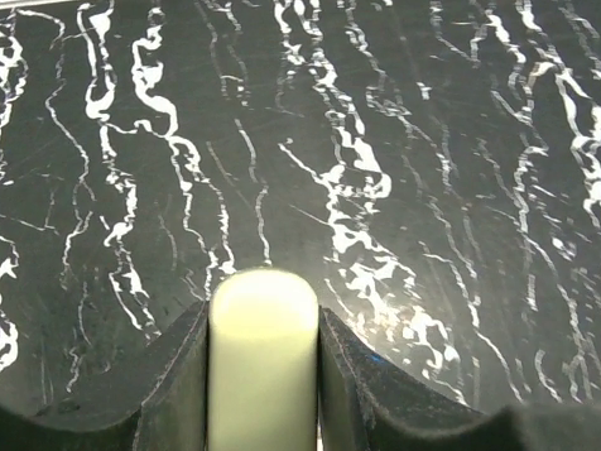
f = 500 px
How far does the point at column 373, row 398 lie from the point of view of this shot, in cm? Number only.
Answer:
7.7
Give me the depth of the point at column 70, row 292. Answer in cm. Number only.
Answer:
32.4
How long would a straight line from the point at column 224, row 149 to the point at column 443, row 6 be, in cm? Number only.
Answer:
24.4
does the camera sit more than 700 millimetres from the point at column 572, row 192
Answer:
No.
